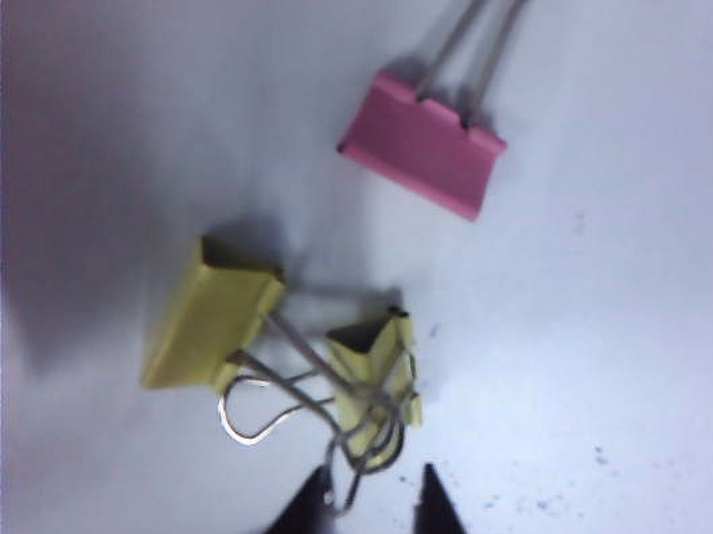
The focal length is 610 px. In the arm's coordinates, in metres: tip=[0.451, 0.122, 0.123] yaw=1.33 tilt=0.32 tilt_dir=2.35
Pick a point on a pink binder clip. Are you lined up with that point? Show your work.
Pink binder clip: at (421, 141)
Going straight down, the gripper lands at: (374, 408)
Offset right in the image ≈ 0.008 m
Offset up in the image ≈ 0.049 m
Image right, in the arm's axes = (cos(yaw), sin(yaw)) = (cos(1.33), sin(1.33)) = (0.238, 0.971)
Image up, in the arm's axes = (-sin(yaw), cos(yaw)) = (-0.971, 0.238)
Move = offset right · image right + offset up · image up = 0.008 · (0.238, 0.971) + 0.049 · (-0.971, 0.238) = (-0.046, 0.019) m
Target = tip + move = (0.451, 0.122) + (-0.046, 0.019) = (0.405, 0.141) m
Length of the move = √((-0.046)² + 0.019²) = 0.050 m
Lined up (within 0.02 m)? 0.050 ≥ 0.02, so no
